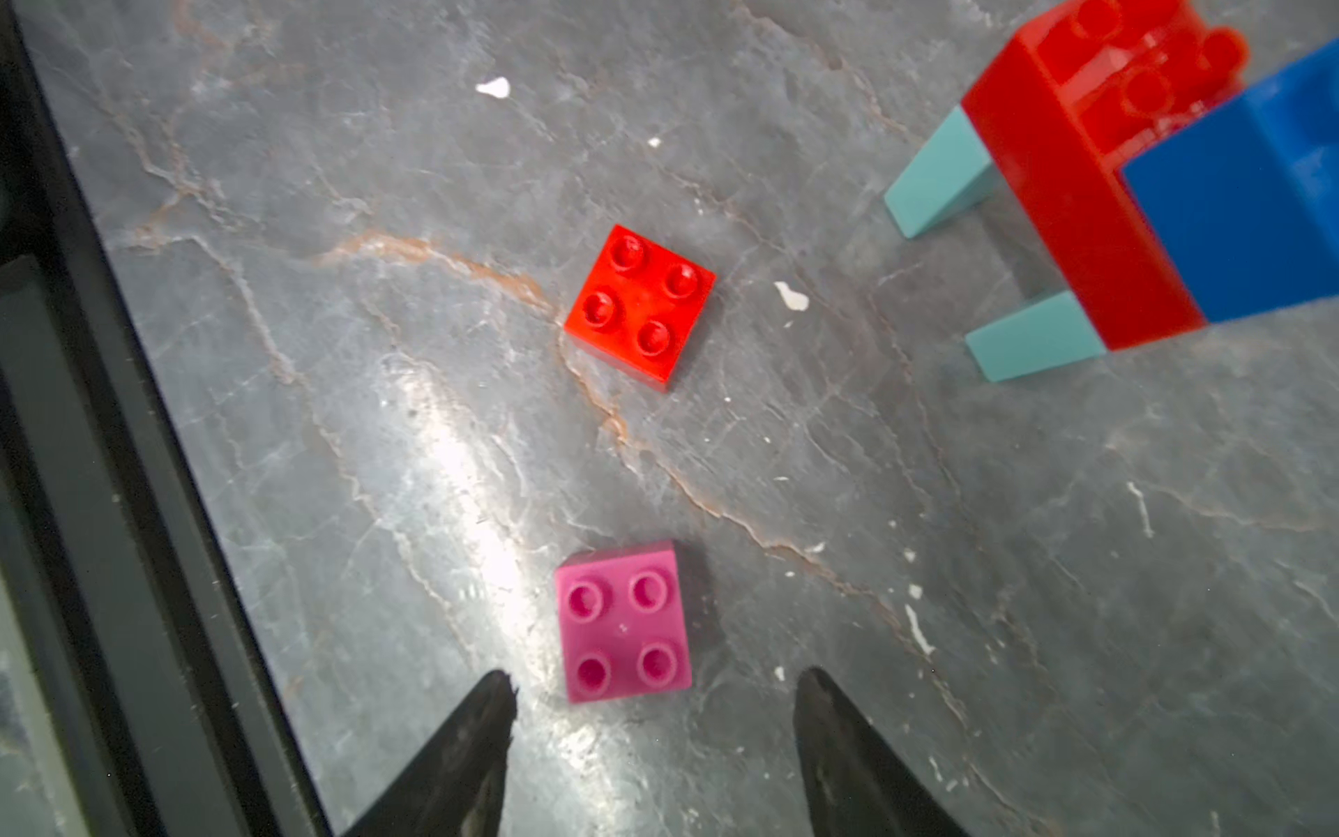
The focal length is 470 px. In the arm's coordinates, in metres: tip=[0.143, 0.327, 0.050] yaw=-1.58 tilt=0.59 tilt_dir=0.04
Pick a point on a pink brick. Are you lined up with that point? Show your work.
Pink brick: pixel (621, 602)
Where the gripper would land: (662, 648)
Offset right in the image: about -0.011 m
Offset up in the image: about 0.010 m
Image right, in the arm's axes = (cos(yaw), sin(yaw)) = (cos(-1.58), sin(-1.58)) = (-0.009, -1.000)
Image up, in the arm's axes = (-sin(yaw), cos(yaw)) = (1.000, -0.009)
Move = offset right * image right + offset up * image up = -0.011 * (-0.009, -1.000) + 0.010 * (1.000, -0.009) = (0.010, 0.011) m
Target = tip + move = (0.143, 0.327) + (0.010, 0.011) = (0.153, 0.338) m
Length of the move = sqrt(0.010^2 + 0.011^2) = 0.015 m
Lined up (within 0.02 m)? 0.015 < 0.02, so yes
